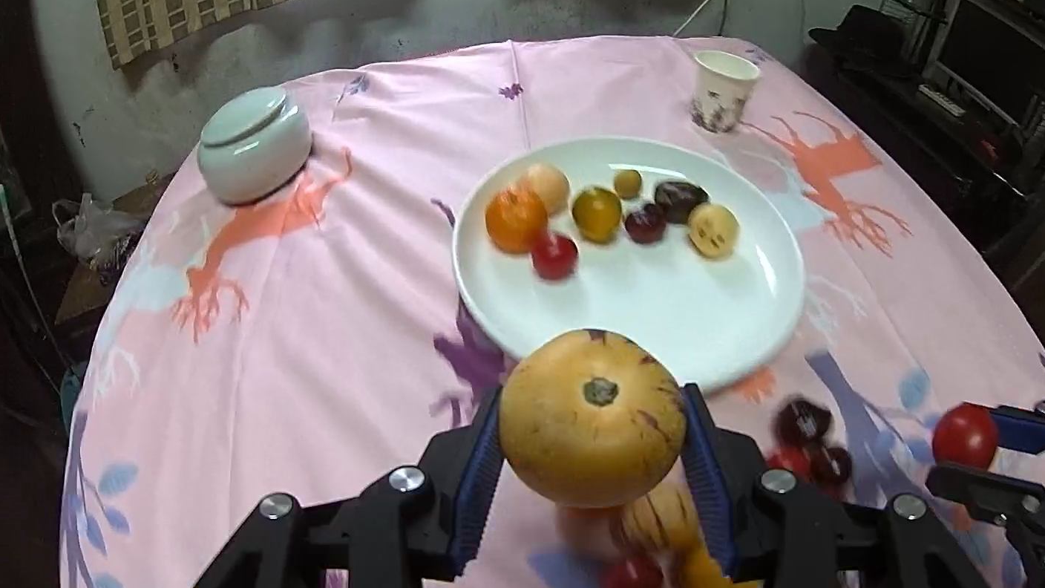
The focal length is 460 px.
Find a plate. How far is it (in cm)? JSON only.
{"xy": [636, 318], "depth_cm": 30.8}
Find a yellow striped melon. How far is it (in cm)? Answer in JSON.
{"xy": [591, 426], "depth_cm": 9.5}
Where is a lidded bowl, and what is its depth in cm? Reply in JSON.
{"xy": [254, 151], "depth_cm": 34.4}
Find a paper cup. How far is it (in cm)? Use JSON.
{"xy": [725, 91], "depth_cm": 42.3}
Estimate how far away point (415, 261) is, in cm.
33.2
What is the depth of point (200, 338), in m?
0.26
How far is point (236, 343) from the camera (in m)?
0.27
